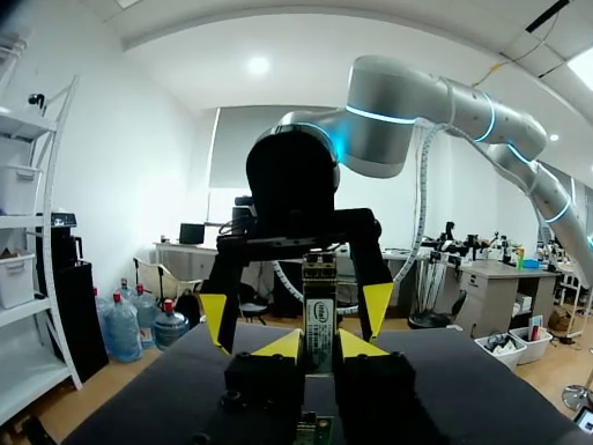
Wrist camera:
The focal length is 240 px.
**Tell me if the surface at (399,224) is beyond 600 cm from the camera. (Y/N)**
N

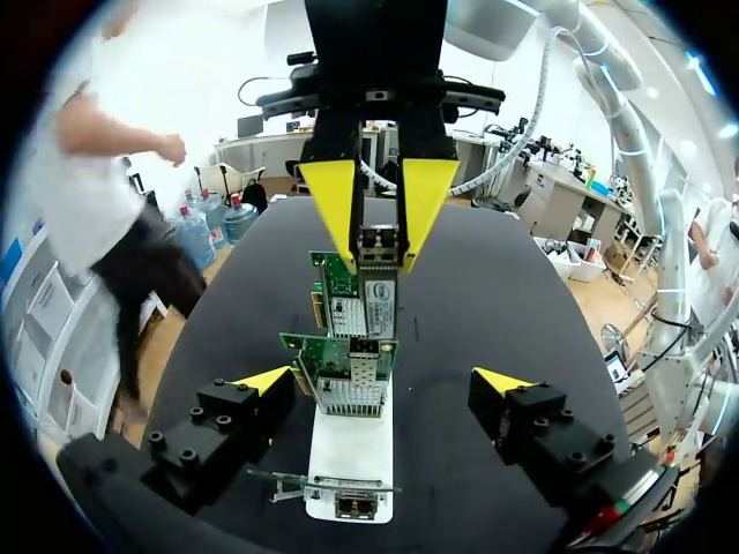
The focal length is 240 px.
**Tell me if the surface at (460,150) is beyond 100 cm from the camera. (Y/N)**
Y

